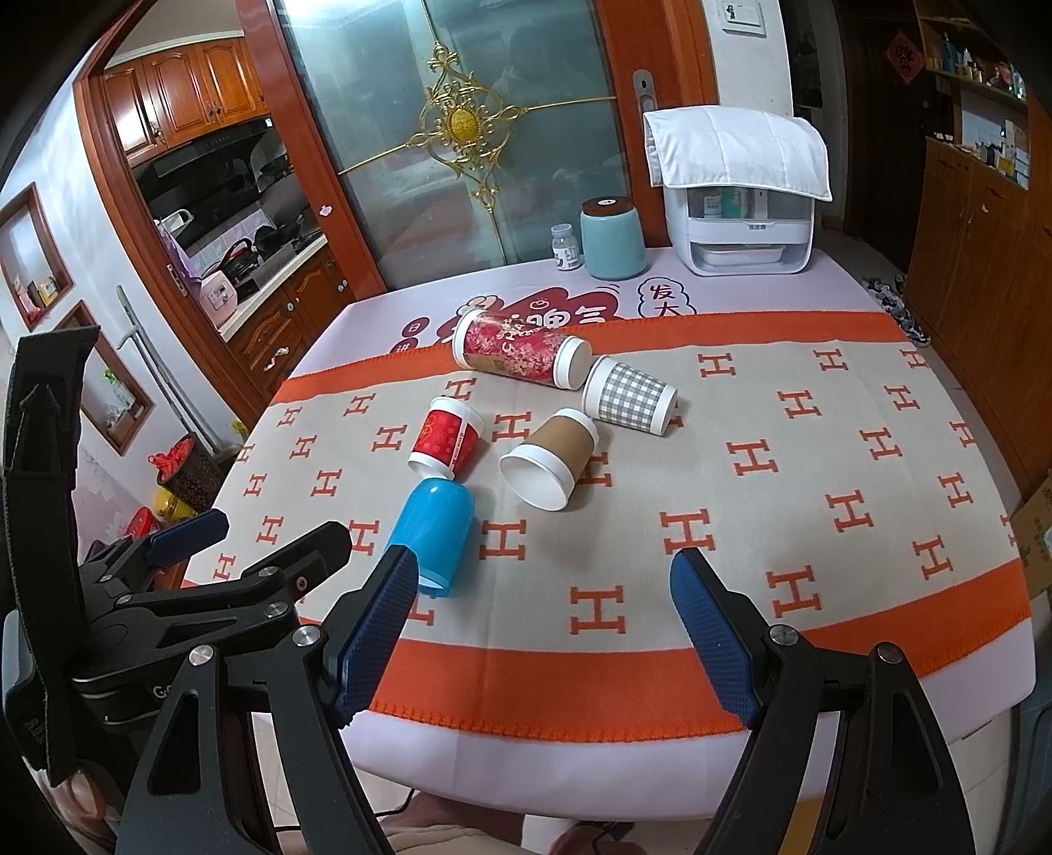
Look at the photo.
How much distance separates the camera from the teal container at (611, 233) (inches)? Approx. 24.1 inches.
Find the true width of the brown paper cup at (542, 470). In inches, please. Approx. 2.5 inches.
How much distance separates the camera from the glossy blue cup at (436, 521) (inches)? Approx. 14.1 inches.
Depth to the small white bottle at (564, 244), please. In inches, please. Approx. 27.8 inches.
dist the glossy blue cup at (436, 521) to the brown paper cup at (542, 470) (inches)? Approx. 4.3 inches.
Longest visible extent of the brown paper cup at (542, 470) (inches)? Approx. 4.1 inches.
